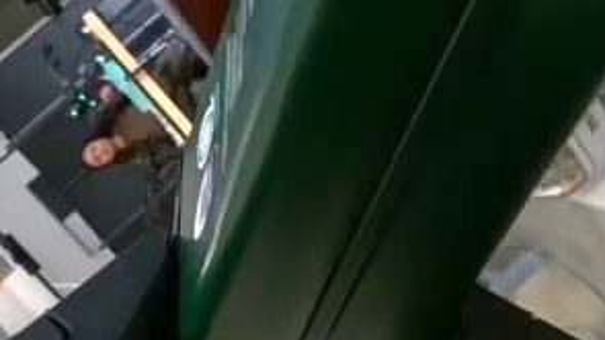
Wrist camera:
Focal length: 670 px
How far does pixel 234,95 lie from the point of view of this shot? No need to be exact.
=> 0.08 meters
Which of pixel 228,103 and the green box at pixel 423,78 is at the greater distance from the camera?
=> pixel 228,103
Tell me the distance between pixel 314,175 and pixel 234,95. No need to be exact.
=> 0.02 meters
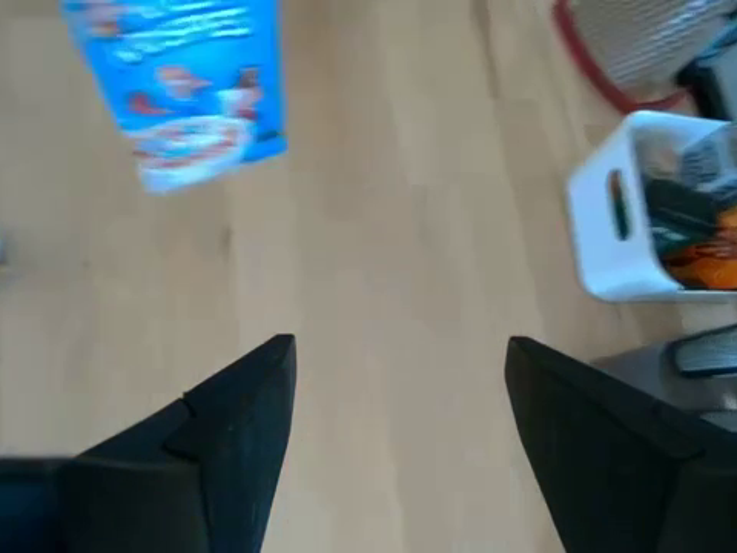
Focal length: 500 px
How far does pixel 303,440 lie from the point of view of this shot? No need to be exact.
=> 0.33 meters
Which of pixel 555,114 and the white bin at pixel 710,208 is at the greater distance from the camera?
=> pixel 555,114
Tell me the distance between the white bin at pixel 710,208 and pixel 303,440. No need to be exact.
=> 0.34 meters
